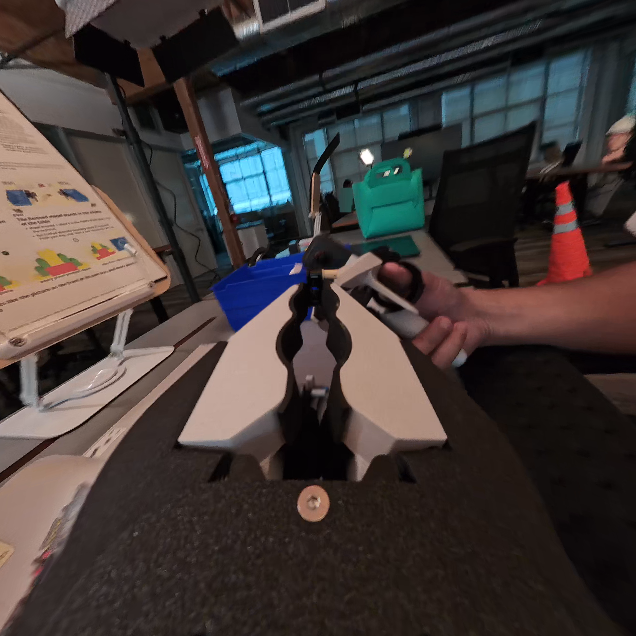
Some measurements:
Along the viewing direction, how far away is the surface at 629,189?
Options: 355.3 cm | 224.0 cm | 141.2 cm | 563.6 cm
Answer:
355.3 cm
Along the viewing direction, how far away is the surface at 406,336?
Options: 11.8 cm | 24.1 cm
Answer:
24.1 cm
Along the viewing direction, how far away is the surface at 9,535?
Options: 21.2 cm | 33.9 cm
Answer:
21.2 cm
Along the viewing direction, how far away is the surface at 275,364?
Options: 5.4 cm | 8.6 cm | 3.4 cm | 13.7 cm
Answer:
8.6 cm
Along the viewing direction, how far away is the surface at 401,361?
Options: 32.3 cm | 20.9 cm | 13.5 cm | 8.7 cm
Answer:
8.7 cm
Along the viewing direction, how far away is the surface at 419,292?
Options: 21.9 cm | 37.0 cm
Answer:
21.9 cm
